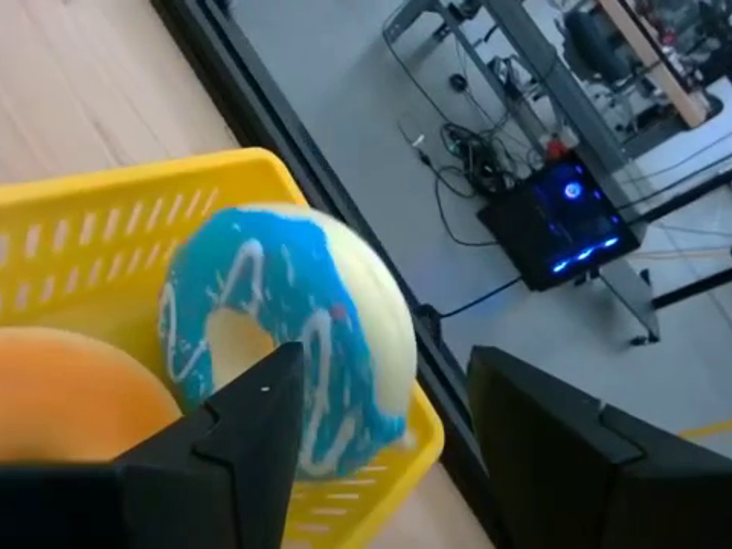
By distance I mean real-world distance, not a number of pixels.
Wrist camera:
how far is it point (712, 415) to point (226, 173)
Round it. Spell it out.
three hundred fifty-seven centimetres
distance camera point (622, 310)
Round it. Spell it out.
two hundred eighty-two centimetres
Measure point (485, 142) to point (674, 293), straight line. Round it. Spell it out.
one hundred thirty-five centimetres
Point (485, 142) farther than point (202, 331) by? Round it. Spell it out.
two hundred thirty-seven centimetres
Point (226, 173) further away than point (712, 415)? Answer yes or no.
no
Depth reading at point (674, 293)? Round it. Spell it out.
two hundred seventy-six centimetres
